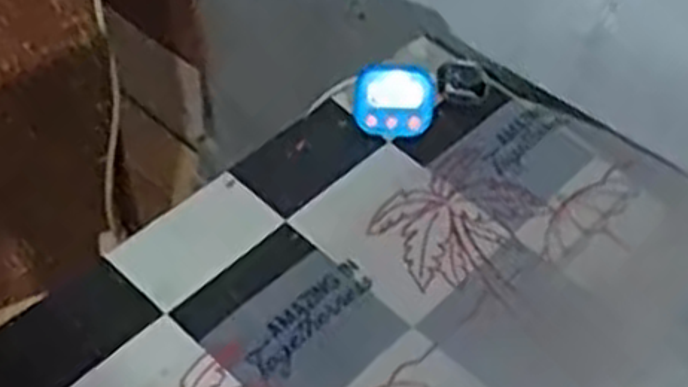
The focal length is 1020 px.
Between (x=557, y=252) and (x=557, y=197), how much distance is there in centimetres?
5.8

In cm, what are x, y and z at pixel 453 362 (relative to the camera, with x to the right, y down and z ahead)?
(8.4, 12.9, 77.8)

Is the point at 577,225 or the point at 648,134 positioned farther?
the point at 648,134

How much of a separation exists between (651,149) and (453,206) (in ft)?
0.736

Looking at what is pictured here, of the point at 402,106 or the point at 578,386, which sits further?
the point at 402,106

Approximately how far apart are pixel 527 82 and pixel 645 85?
0.143 meters

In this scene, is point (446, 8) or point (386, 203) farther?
point (446, 8)

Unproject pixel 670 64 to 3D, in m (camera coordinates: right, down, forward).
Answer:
(0.294, -0.116, 0.907)

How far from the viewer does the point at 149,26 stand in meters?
1.638

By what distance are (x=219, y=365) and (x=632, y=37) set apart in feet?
1.556

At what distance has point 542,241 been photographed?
85.8cm

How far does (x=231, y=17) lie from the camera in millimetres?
1629

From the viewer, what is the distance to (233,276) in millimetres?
808

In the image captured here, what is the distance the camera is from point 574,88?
1.006 metres

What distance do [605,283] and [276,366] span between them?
0.920 ft

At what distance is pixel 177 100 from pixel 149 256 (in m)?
0.928

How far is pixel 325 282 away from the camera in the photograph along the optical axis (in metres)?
0.812

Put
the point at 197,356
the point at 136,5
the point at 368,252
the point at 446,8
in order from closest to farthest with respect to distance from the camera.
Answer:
the point at 197,356 → the point at 368,252 → the point at 446,8 → the point at 136,5

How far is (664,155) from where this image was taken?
0.953 metres

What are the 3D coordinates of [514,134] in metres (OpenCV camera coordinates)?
(0.156, -0.054, 0.925)

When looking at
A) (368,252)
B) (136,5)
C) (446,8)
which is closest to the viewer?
(368,252)

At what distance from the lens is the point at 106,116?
1.416 m

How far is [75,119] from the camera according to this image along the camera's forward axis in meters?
1.393
